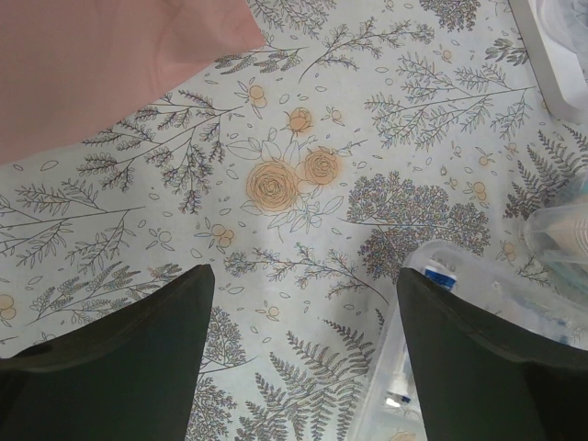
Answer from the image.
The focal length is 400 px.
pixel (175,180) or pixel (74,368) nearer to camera Pixel (74,368).
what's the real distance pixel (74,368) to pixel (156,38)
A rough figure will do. roughly 0.24 m
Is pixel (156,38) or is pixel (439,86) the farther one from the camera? Looks like pixel (439,86).
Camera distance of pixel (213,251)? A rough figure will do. Looks like 0.29 m.
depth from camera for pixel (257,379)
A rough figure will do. Close to 0.29 m.
